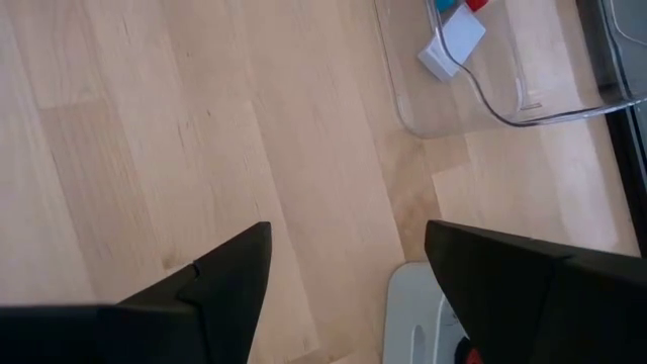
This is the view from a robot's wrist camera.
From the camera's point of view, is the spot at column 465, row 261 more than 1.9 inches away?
yes
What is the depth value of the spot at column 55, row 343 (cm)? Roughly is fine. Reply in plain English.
The spot at column 55, row 343 has a depth from the camera of 4 centimetres.
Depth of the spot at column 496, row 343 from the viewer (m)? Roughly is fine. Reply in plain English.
The spot at column 496, row 343 has a depth from the camera of 0.07 metres.
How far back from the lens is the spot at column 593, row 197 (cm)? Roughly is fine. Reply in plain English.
Relative to the camera, the spot at column 593, row 197 sits at a depth of 36 centimetres.
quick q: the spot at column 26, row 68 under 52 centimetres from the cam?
yes
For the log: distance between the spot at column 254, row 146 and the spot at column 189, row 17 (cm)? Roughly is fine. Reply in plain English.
A string stretched from the spot at column 254, row 146 to the spot at column 189, row 17 would measure 11 centimetres.
